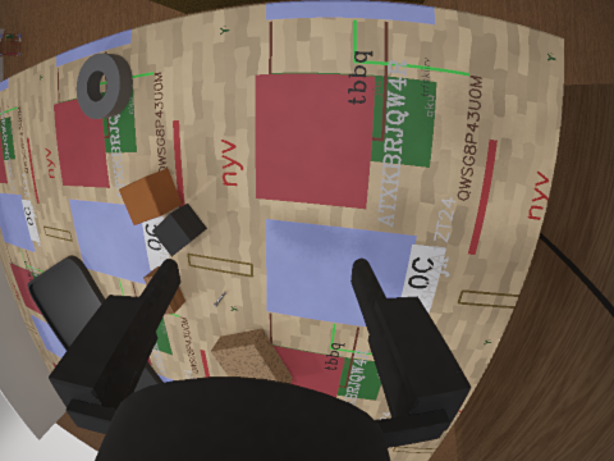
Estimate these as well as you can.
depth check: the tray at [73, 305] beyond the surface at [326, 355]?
yes
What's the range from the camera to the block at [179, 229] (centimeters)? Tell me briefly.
26 centimetres, roughly.
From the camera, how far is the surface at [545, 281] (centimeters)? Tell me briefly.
Roughly 44 centimetres from the viewpoint.
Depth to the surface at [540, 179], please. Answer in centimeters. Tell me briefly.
22 centimetres or so.
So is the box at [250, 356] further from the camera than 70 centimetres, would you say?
no
